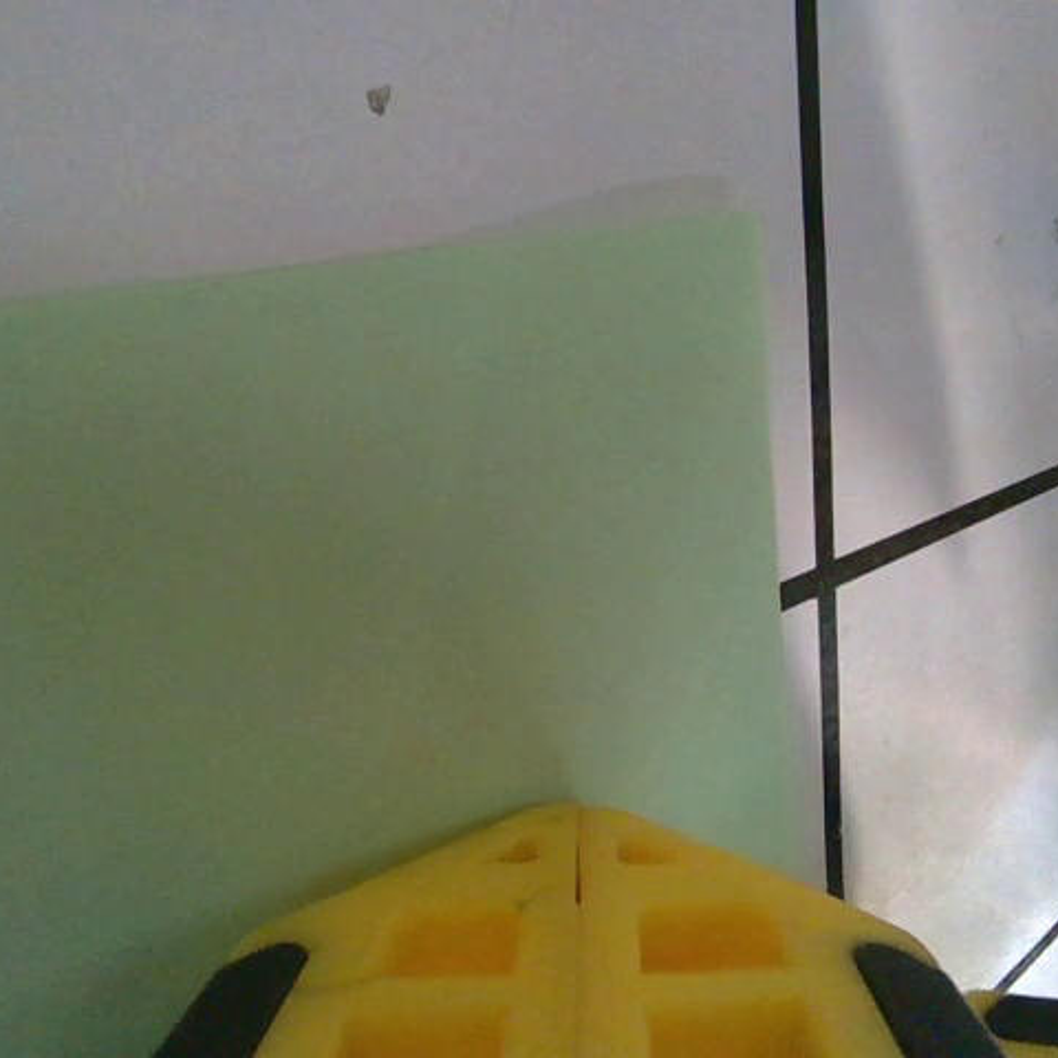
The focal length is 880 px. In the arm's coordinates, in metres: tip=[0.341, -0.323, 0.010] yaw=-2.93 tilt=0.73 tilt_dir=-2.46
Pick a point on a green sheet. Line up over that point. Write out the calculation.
Green sheet: pixel (272, 578)
Spot straight below the gripper: (560, 847)
Gap right in the picture: about -0.031 m
Gap up in the picture: about 0.033 m
Picture right, in the arm's axes = (cos(yaw), sin(yaw)) = (cos(-2.93), sin(-2.93)) = (-0.978, -0.210)
Picture up, in the arm's axes = (-sin(yaw), cos(yaw)) = (0.210, -0.978)
Move = gap right * picture right + gap up * picture up = -0.031 * (-0.978, -0.210) + 0.033 * (0.210, -0.978) = (0.037, -0.026) m
Goal = tip + move = (0.341, -0.323) + (0.037, -0.026) = (0.378, -0.349) m
Length of the move = sqrt(0.037^2 + (-0.026)^2) = 0.045 m
Lined up to begin with (within 0.02 m)? 0.045 >= 0.02, so no
